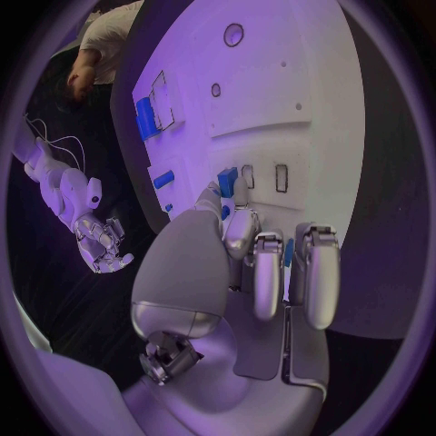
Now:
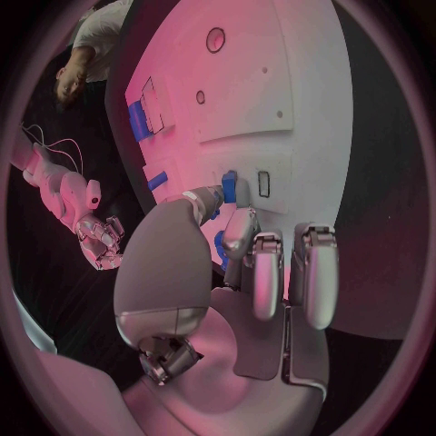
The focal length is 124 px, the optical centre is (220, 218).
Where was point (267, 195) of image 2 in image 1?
[284, 190]
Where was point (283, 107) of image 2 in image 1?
[303, 99]
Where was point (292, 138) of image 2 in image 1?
[310, 131]
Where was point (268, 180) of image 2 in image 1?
[286, 174]
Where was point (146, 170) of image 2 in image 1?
[151, 170]
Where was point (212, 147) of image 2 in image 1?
[225, 142]
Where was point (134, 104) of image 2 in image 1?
[143, 101]
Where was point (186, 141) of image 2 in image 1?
[197, 137]
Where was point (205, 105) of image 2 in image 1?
[220, 98]
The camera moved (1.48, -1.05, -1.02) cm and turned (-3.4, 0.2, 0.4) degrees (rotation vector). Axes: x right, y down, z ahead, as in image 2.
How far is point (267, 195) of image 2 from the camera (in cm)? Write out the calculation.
Match in image 1: (284, 190)
Lens distortion: too large to triangulate
Estimated depth ≈ 12.3 cm
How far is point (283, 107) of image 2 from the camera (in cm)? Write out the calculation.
Match in image 1: (303, 99)
Lens distortion: too large to triangulate
Estimated depth ≈ 7.3 cm
